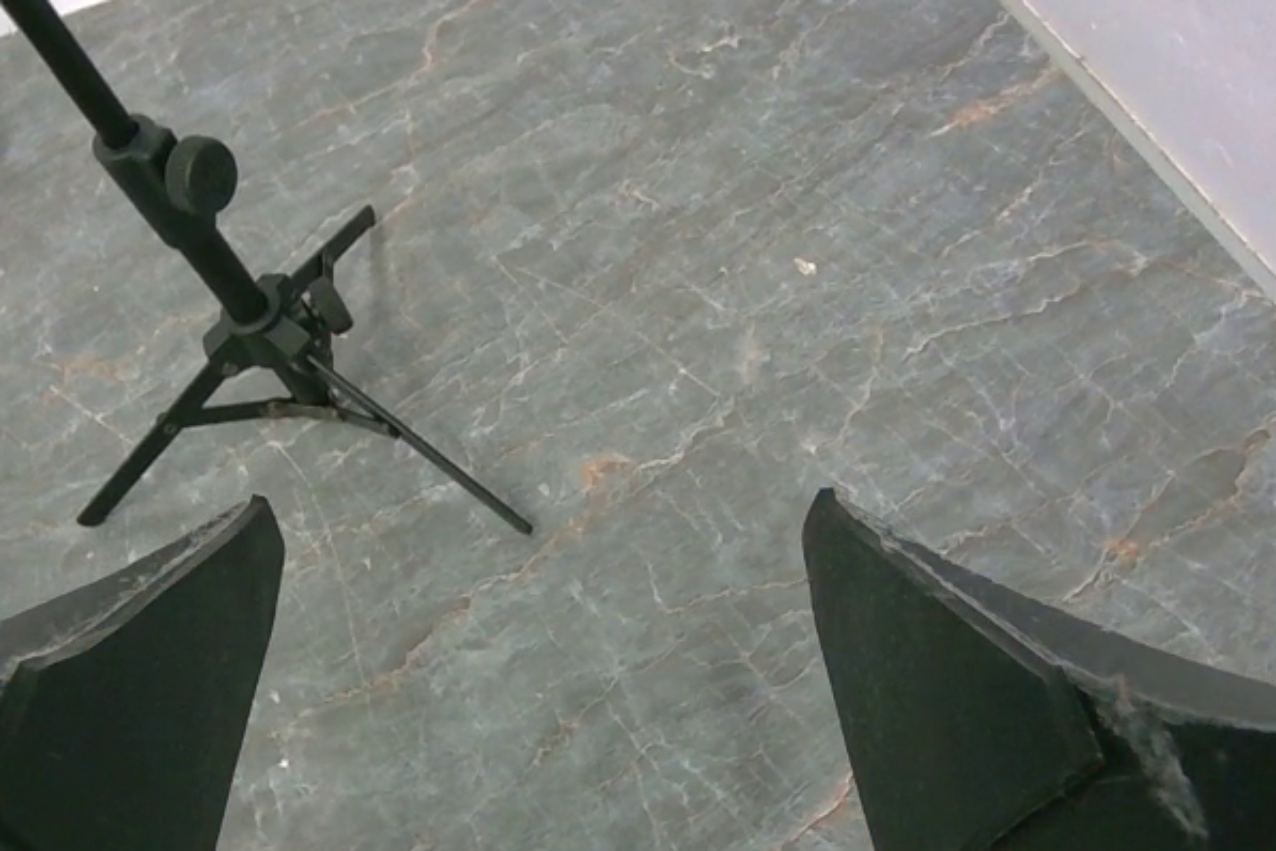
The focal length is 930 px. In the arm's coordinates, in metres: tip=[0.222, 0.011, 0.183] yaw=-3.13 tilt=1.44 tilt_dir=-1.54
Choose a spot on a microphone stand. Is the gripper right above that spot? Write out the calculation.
Microphone stand: pixel (281, 321)
Going straight down, the gripper lands at: (649, 748)
Gap right in the picture ≈ -0.115 m
Gap up in the picture ≈ 0.135 m
Picture right, in the arm's axes = (cos(yaw), sin(yaw)) = (cos(-3.13), sin(-3.13)) = (-1.000, -0.012)
Picture up, in the arm's axes = (-sin(yaw), cos(yaw)) = (0.012, -1.000)
Move = gap right * picture right + gap up * picture up = -0.115 * (-1.000, -0.012) + 0.135 * (0.012, -1.000) = (0.117, -0.134) m
New position = tip + move = (0.222, 0.011) + (0.117, -0.134) = (0.339, -0.123) m
Distance to move = sqrt(0.117^2 + (-0.134)^2) = 0.178 m
Lined up (within 0.02 m)? 0.178 >= 0.02, so no
